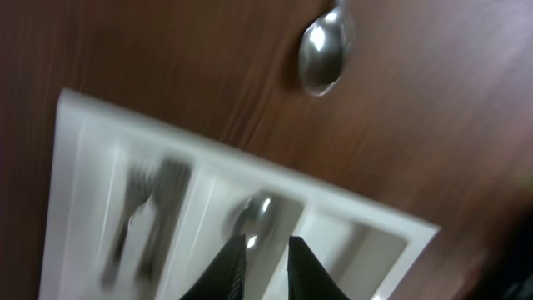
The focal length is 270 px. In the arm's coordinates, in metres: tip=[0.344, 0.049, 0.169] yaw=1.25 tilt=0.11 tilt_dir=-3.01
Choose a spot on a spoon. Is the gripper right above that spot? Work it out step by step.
Spoon: at (326, 40)
Spot straight below the gripper: (273, 124)
Offset right in the picture ≈ 0.046 m
Offset up in the picture ≈ 0.077 m
Picture right, in the arm's axes = (cos(yaw), sin(yaw)) = (cos(1.25), sin(1.25)) = (0.315, 0.949)
Picture up, in the arm's axes = (-sin(yaw), cos(yaw)) = (-0.949, 0.315)
Move = offset right × picture right + offset up × picture up = 0.046 × (0.315, 0.949) + 0.077 × (-0.949, 0.315) = (-0.059, 0.068) m
Target = tip + move = (0.344, 0.049) + (-0.059, 0.068) = (0.285, 0.117) m
Length of the move = √((-0.059)² + 0.068²) = 0.090 m
Lined up (within 0.02 m)? 0.090 ≥ 0.02, so no
